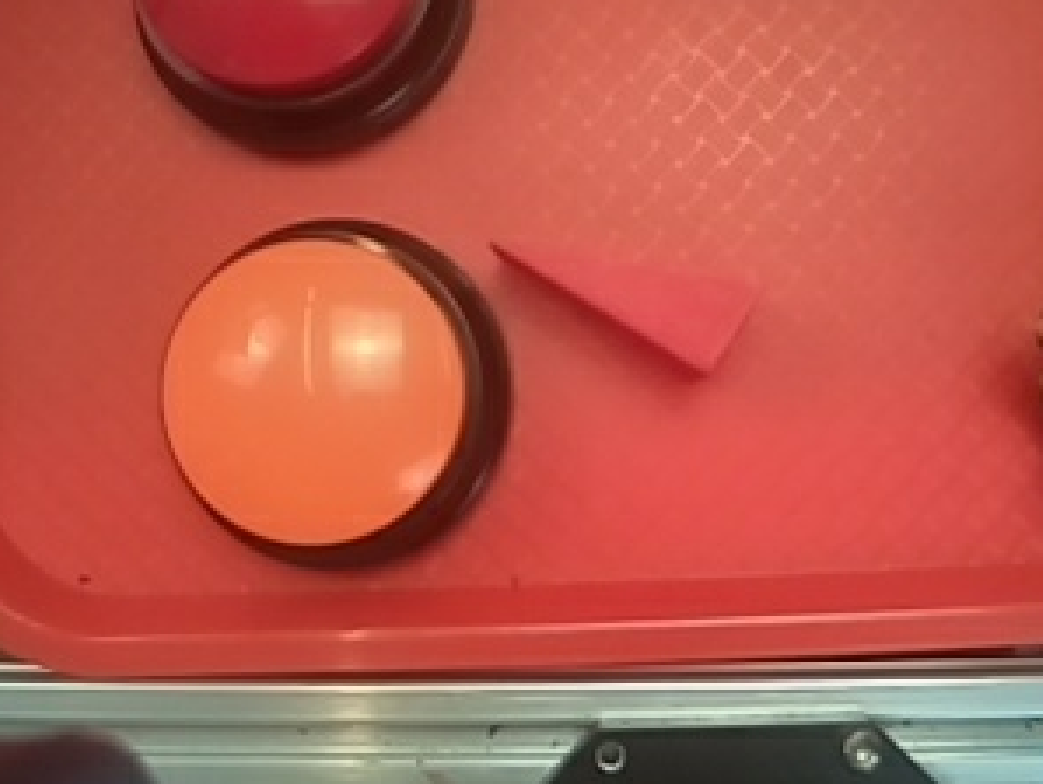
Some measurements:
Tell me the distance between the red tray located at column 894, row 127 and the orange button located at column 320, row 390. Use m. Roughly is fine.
0.16m
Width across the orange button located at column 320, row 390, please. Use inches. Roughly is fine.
3in
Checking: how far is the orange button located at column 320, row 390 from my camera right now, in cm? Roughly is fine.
27cm
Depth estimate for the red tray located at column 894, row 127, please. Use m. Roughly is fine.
0.31m
